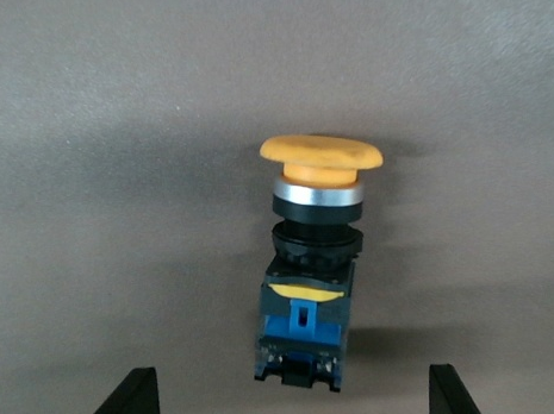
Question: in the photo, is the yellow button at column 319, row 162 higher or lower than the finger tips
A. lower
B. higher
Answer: B

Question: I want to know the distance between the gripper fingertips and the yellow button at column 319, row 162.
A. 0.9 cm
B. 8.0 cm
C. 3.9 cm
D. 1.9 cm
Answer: B

